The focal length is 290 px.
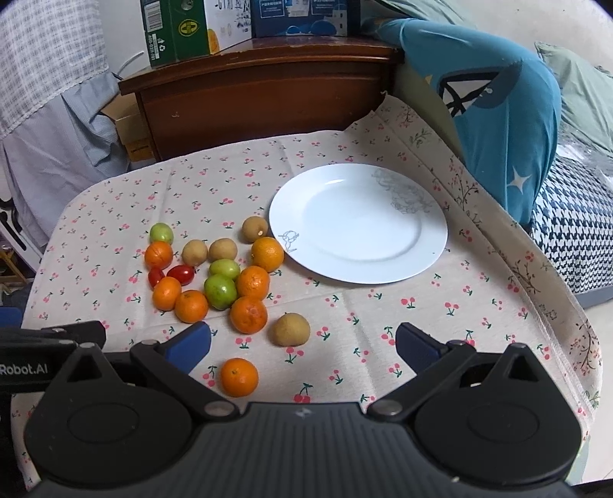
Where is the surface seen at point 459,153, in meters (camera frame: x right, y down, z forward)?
(0.182, -0.120, 0.280)

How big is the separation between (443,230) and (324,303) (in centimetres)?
16.3

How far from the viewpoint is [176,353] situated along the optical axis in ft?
0.319

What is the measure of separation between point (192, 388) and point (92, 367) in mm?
38

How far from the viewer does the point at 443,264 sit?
277 millimetres

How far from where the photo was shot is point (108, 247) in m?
0.320

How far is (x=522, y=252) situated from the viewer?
0.223 m

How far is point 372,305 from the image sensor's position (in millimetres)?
254

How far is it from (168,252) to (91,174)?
0.495m

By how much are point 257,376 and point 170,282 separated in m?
0.124

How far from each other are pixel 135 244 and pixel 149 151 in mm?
428

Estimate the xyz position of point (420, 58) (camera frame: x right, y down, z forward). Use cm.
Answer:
(16.7, -28.3, 30.8)

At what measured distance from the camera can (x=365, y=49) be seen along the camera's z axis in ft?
1.190

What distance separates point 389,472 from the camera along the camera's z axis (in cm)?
3.7

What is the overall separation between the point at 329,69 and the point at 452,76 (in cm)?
22.4

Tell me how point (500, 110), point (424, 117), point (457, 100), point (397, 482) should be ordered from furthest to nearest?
point (424, 117) → point (457, 100) → point (500, 110) → point (397, 482)

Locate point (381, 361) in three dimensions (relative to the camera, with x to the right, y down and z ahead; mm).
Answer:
(64, 85, 215)

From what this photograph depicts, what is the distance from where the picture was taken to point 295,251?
11.16 inches

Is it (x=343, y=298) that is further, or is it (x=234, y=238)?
(x=234, y=238)

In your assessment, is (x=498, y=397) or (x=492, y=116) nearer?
(x=498, y=397)

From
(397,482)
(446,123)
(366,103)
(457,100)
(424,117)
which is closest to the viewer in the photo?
(397,482)

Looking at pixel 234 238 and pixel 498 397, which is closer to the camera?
pixel 498 397

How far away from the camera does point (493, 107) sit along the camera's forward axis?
200 mm
